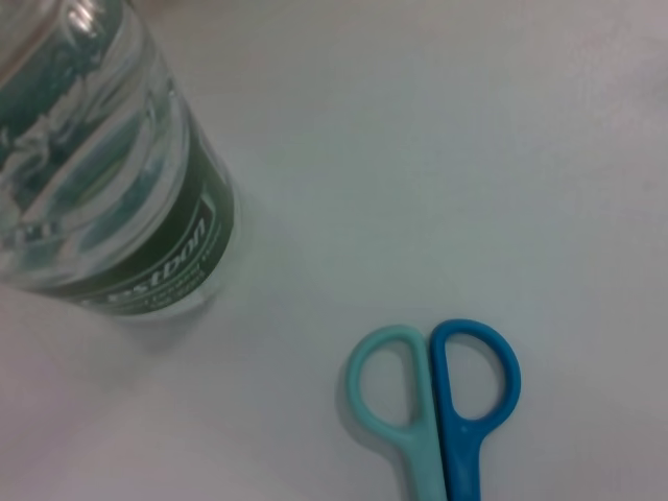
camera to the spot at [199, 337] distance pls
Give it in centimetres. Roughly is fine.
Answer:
roughly 21 cm
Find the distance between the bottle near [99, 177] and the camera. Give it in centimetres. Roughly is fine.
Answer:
roughly 11 cm
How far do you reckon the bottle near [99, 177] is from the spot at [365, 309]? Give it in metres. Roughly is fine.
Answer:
roughly 0.11 m
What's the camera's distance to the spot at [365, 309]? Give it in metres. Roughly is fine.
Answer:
roughly 0.21 m
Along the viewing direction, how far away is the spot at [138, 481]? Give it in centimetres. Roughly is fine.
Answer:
roughly 20 cm
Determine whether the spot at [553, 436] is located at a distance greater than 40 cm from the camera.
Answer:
no
